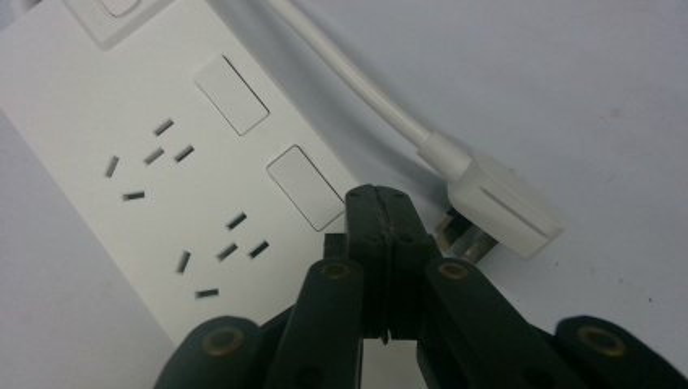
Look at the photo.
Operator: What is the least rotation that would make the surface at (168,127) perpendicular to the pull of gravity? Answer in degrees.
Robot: 1°
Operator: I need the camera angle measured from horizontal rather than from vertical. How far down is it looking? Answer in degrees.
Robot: 83°
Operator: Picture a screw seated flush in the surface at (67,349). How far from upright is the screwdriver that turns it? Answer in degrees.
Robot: 0°
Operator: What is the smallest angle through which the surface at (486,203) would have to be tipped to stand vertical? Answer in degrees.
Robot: 60°
